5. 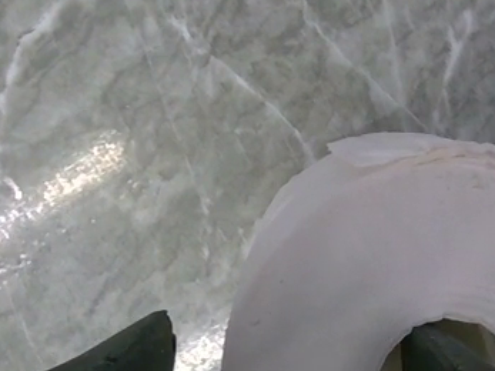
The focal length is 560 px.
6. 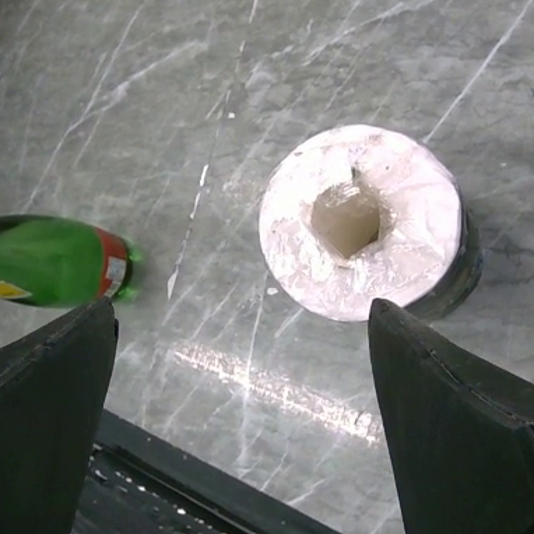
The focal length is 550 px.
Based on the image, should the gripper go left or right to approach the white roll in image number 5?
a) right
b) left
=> a)
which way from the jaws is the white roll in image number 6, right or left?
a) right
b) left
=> a)
